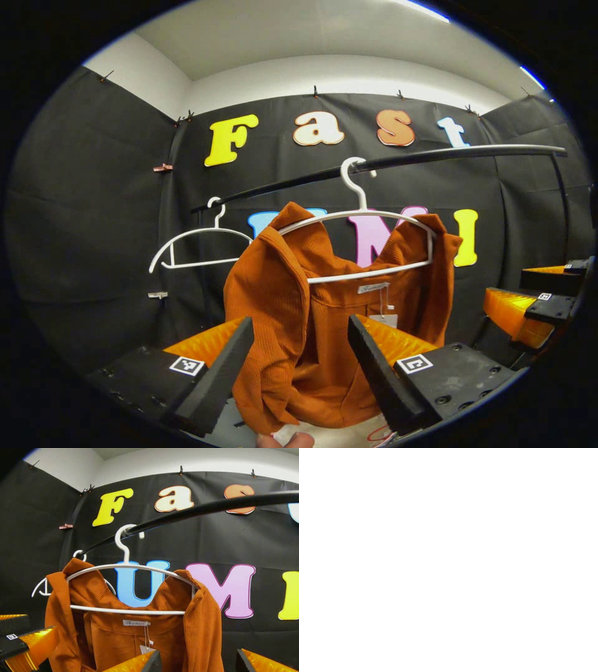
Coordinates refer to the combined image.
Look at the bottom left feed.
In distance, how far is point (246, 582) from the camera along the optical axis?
2.085 ft

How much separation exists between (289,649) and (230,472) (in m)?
1.398

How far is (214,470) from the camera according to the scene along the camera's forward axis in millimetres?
960

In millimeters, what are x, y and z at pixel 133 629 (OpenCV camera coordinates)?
(-42, 163, 307)

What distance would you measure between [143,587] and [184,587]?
0.528 m

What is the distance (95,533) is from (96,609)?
0.824m

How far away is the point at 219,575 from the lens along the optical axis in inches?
27.37

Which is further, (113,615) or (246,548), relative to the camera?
(246,548)

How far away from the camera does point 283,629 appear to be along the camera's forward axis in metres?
0.496

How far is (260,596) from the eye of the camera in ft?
1.955

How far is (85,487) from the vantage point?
119.1cm

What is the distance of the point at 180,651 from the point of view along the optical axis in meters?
0.271

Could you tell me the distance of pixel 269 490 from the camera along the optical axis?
752 mm

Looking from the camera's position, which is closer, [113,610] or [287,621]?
[113,610]

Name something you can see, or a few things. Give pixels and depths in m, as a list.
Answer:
- shirt (201, 647): 0.238 m

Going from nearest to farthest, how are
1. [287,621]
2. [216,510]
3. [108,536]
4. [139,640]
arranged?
1. [216,510]
2. [139,640]
3. [287,621]
4. [108,536]

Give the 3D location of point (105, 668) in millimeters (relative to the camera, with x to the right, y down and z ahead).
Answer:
(-128, 267, 273)

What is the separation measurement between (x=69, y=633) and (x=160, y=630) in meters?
0.195
